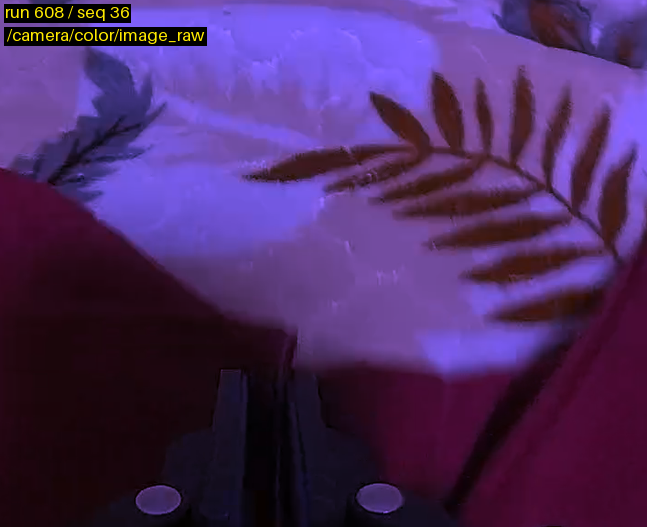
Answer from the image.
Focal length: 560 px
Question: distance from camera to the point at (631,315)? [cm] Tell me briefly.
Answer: The depth of the point at (631,315) is 15.0 cm.

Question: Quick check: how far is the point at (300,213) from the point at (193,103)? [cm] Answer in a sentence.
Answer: distance from the point at (300,213) to the point at (193,103) is roughly 5.7 cm

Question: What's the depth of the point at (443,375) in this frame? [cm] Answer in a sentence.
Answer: The distance between the lens and the point at (443,375) is 14.6 cm.

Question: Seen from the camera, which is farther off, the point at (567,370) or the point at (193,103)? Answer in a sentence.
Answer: Out of the point at (567,370) and the point at (193,103), the one further from the camera is the point at (193,103).

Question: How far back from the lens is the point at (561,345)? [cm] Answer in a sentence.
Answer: Looking through the camera, the point at (561,345) is about 16.5 cm away.

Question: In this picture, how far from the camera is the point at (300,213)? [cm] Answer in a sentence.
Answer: The distance from the camera to the point at (300,213) is 17.9 cm.

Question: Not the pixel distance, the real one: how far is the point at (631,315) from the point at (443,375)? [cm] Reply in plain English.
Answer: Straight-line distance, the point at (631,315) to the point at (443,375): 6.2 cm.

